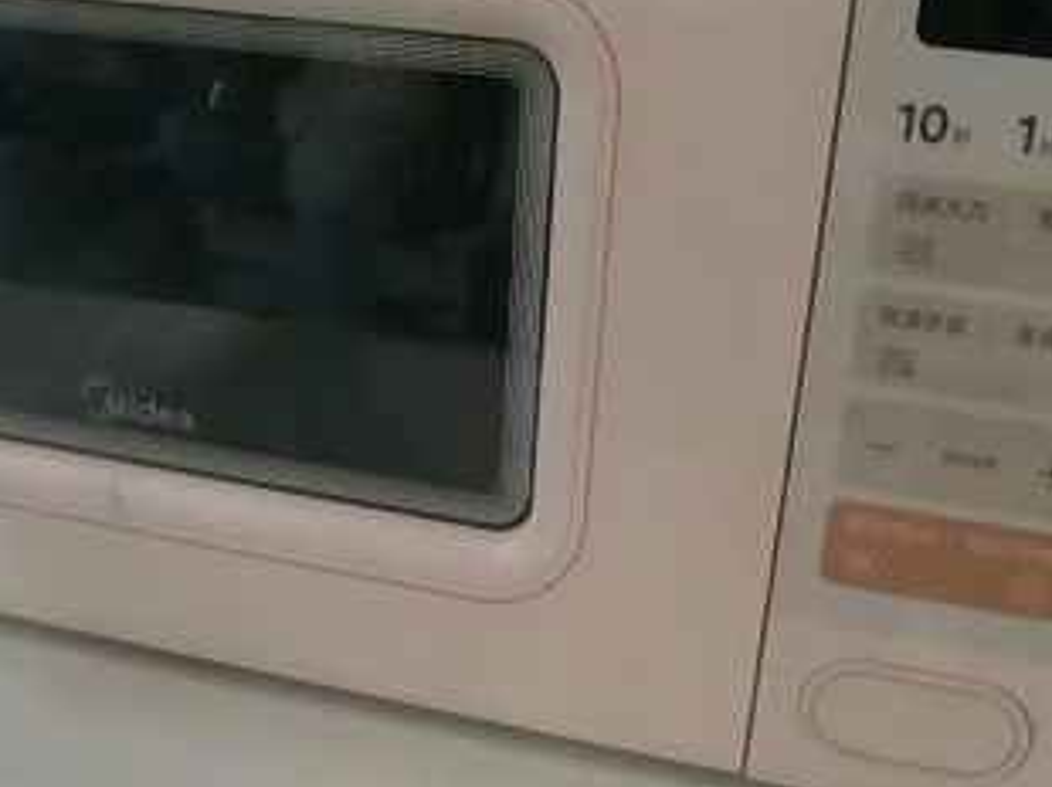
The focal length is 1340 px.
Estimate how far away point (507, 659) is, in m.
0.364
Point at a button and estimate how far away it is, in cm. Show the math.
Position in the image: (911, 720)
Endpoints: (798, 698), (1029, 740)
Size in pixels = √((1029 − 798)² + (740 − 698)²) = 235 px
Real size ≈ 5.8 cm
Depth = focal length × real size ÷ size in pixels = 1340 × 5.8 ÷ 235 = 33.1 cm
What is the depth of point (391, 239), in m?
0.332
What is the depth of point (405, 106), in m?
0.317
